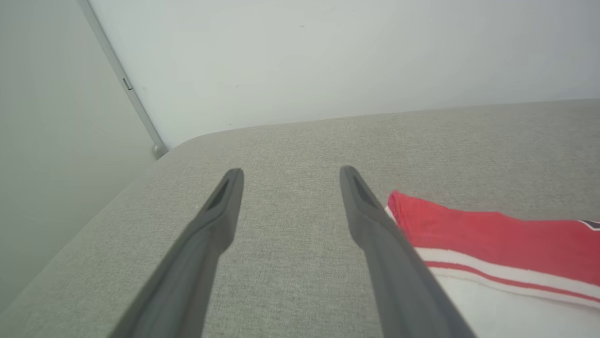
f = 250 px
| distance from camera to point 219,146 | 463 millimeters |
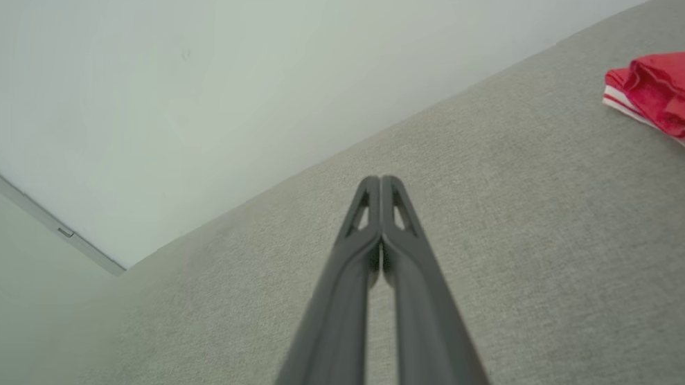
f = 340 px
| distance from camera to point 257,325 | 314 millimeters |
